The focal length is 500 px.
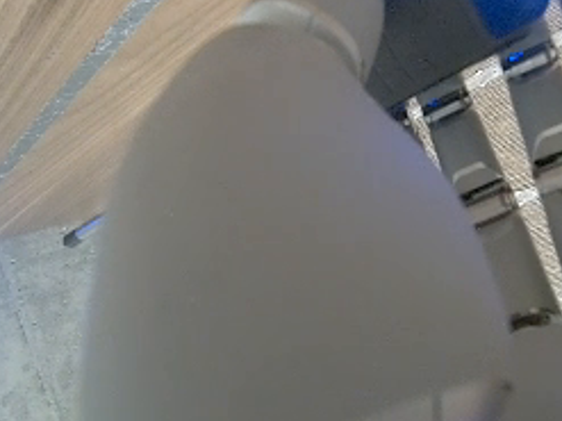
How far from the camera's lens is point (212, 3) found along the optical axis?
349 mm

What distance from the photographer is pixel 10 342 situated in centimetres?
92.9

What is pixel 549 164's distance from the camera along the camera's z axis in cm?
11.0

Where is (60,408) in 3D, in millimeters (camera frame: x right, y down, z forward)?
(-355, 304, 933)

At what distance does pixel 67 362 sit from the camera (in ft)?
3.16

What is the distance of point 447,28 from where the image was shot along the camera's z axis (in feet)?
0.39

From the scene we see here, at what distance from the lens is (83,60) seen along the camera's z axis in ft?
1.25

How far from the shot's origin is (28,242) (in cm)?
100.0

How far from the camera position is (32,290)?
3.202 ft

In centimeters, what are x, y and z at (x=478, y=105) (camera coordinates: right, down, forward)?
(18.0, -8.7, 43.0)

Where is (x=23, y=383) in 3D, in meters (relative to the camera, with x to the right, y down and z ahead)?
(-0.404, 0.259, 0.920)

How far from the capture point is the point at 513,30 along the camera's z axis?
0.12m
